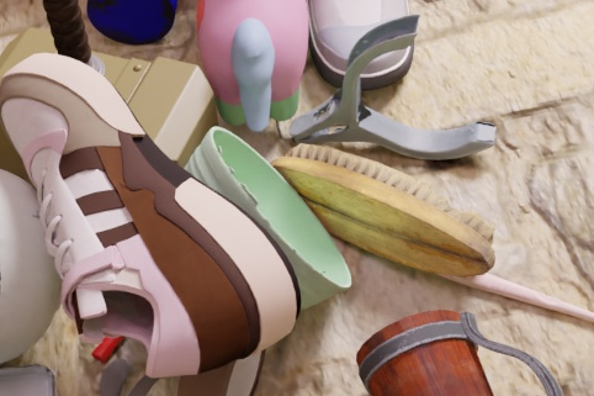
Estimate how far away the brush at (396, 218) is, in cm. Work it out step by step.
Edges: (271, 164), (495, 261)
Actual size across the line of sight ~ 18.5 cm
Size in the image = sqrt((495 - 271)**2 + (261 - 164)**2) = 244 px
Focal length ~ 1130 px
Depth = focal length * actual size / size in the image = 1130 * 18.5 / 244 = 85.7 cm
